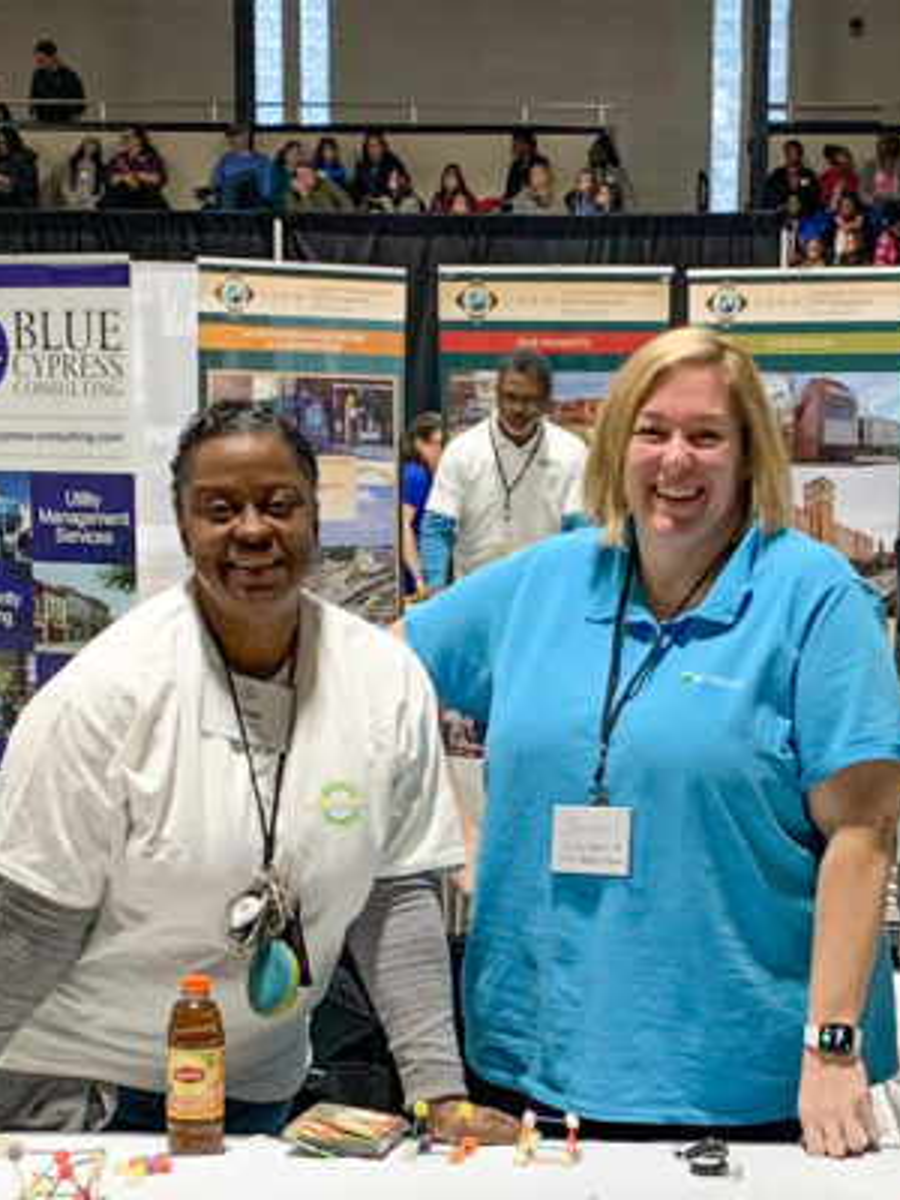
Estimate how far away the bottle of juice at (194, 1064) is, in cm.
176.8
